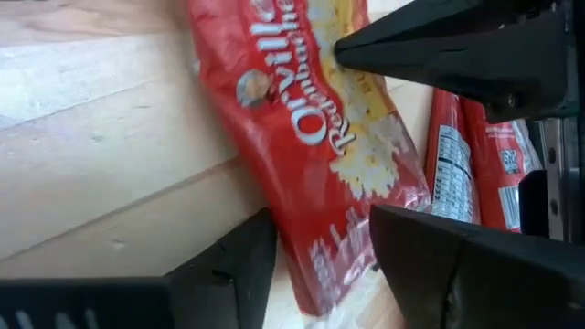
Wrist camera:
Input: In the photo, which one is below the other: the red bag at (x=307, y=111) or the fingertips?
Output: the fingertips
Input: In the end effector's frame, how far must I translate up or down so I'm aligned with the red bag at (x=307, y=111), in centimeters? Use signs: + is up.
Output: 3.7
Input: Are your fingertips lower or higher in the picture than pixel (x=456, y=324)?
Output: higher
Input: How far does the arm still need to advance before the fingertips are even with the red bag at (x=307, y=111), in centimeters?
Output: 1.5
